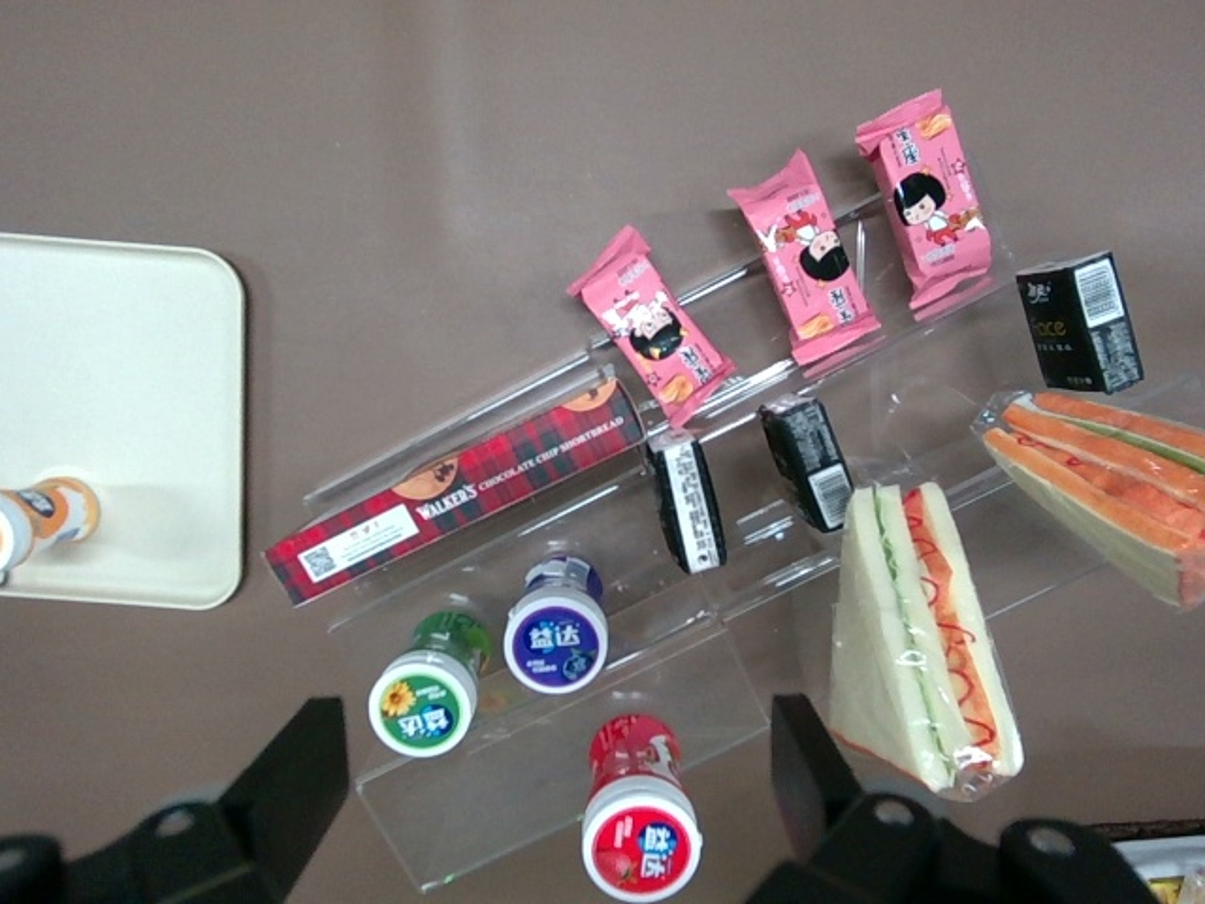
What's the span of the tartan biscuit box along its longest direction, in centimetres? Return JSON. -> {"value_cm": 23.7}
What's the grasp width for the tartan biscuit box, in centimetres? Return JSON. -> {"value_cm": 4.0}
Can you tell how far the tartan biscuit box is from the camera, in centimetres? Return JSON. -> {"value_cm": 43.1}
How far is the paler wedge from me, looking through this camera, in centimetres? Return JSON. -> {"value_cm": 33.8}
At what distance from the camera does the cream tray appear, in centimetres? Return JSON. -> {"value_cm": 53.1}
